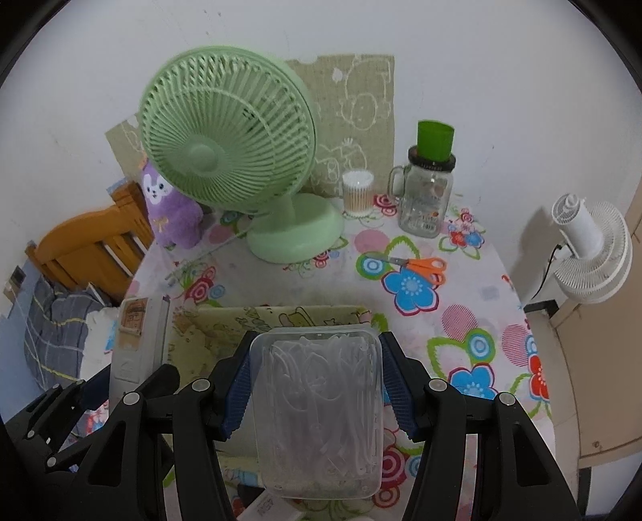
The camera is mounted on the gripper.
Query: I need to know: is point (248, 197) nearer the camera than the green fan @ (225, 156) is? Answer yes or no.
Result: no
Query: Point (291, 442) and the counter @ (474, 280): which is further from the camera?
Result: the counter @ (474, 280)
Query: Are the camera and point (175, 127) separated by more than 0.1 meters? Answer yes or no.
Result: yes
